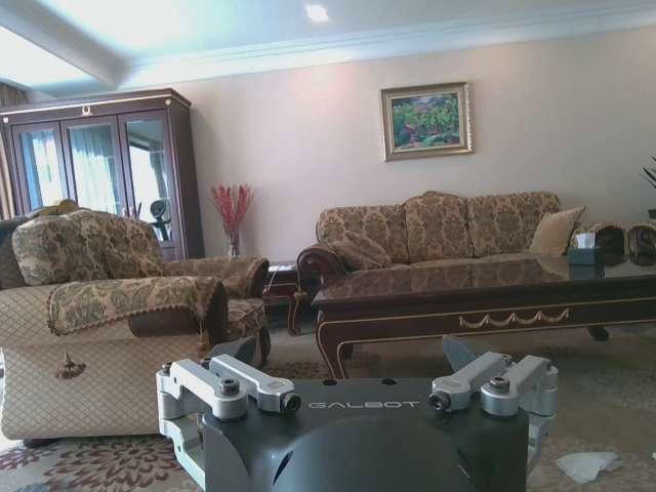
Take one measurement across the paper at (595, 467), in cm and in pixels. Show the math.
True size ≈ 17.1 cm
Edge pixels: (560, 469), (618, 466)
Size in the image = √((618 − 560)² + (469 − 466)²) = 58 px
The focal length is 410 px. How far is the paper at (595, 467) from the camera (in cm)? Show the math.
Depth = focal length × true size / size in the image = 410 × 17.1 / 58 = 120.9 cm
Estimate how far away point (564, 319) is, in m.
1.645
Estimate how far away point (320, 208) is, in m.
3.705
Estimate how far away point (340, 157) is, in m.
3.662
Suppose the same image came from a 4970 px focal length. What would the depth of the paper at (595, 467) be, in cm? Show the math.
Depth = focal length × true size / size in the image = 4970 × 17.1 / 58 = 1465.3 cm
